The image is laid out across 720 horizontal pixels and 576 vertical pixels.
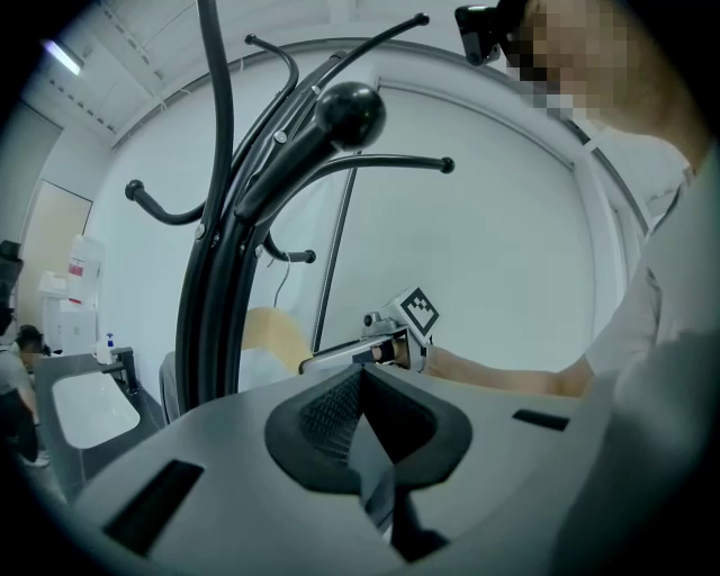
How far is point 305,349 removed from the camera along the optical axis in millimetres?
201

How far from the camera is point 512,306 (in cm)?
51.2

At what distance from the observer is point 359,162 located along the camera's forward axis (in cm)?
14.9

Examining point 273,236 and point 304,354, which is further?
point 273,236

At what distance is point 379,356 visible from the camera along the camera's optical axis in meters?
0.195

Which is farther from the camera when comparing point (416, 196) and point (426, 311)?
point (416, 196)

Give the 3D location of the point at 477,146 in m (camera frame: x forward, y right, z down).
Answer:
(0.588, 0.563, -0.676)

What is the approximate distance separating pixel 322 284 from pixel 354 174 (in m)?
0.432

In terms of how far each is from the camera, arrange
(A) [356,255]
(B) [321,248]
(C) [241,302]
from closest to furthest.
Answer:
(C) [241,302]
(B) [321,248]
(A) [356,255]

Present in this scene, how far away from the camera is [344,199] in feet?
1.859

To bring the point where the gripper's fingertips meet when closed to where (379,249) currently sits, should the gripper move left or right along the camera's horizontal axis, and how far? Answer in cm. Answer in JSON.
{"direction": "right", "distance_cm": 5.2}

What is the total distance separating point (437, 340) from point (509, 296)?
336 mm

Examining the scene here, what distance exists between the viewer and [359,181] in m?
0.576

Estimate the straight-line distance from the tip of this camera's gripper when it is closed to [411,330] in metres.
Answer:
0.104

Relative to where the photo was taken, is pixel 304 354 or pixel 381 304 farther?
pixel 381 304

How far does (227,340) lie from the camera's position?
4.34 inches

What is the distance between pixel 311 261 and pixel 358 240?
333 mm

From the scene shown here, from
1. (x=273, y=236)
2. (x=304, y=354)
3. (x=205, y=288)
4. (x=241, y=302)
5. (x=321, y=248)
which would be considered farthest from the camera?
(x=321, y=248)

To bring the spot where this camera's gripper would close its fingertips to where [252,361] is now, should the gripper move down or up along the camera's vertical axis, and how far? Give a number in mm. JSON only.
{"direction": "down", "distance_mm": 128}

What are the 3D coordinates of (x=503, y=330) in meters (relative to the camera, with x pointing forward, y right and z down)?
(0.502, 0.516, 0.161)

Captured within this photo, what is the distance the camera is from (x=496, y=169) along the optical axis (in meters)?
0.573

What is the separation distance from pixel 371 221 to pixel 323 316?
1.177 feet

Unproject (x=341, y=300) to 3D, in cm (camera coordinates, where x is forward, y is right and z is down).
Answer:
(53.5, -6.4, 4.8)

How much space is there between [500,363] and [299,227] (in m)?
0.782

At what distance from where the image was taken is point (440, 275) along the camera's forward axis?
53.0 centimetres

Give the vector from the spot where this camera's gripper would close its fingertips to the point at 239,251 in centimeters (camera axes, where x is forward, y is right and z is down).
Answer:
(0.0, -10.0, -7.9)

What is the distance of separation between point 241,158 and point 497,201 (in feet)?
2.764
